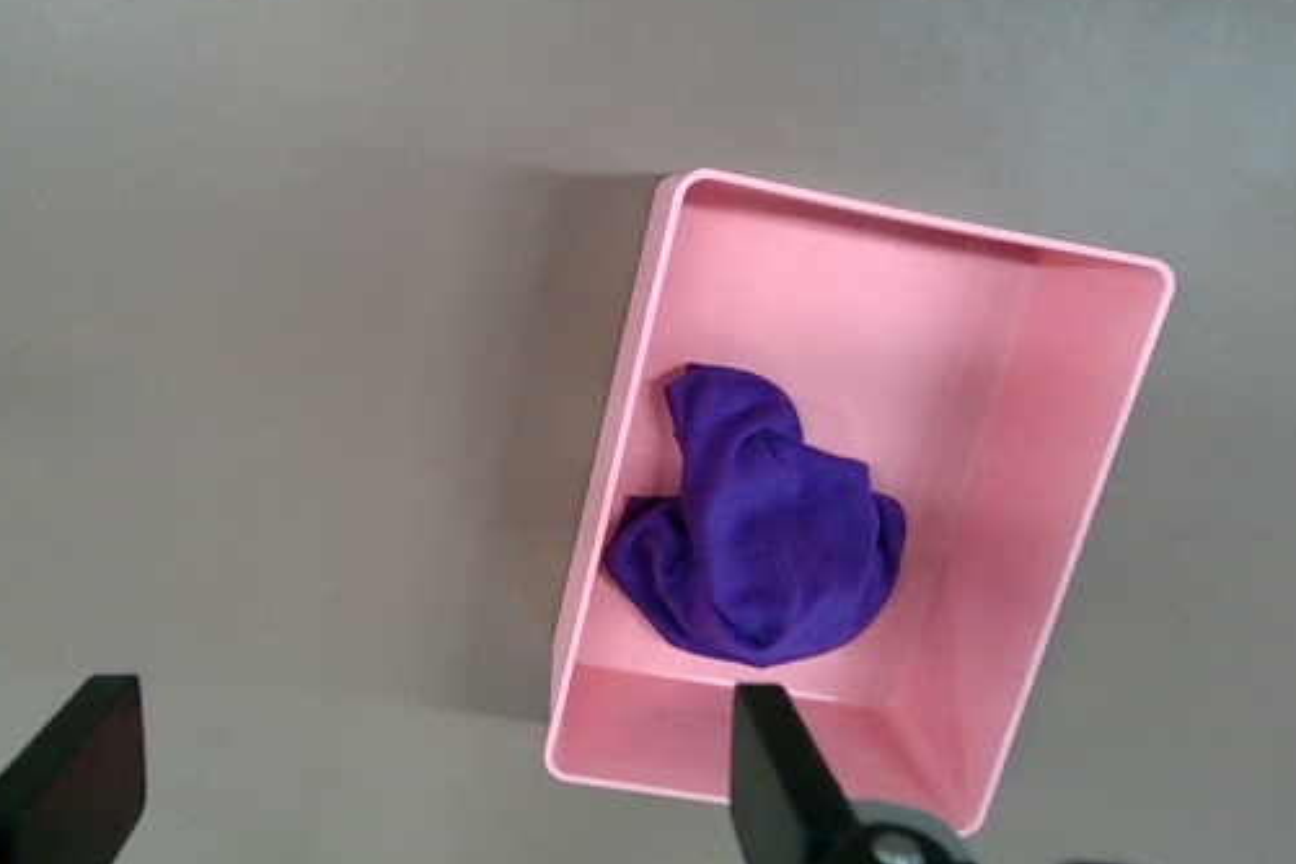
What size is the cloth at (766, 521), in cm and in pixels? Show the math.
Actual size ≈ 13.4 cm
Opposite edges: (714, 658), (801, 432)
Apparent size = √((801 - 714)² + (658 - 432)²) = 242 px
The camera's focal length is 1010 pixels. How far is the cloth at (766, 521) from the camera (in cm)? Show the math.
Distance = focal length × actual size / apparent size = 1010 × 13.4 / 242 = 55.9 cm
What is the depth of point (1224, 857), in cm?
66.5
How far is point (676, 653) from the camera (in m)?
0.618
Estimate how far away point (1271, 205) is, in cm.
55.9
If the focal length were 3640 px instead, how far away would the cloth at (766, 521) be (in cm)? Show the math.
Distance = focal length × actual size / apparent size = 3640 × 13.4 / 242 = 201.6 cm
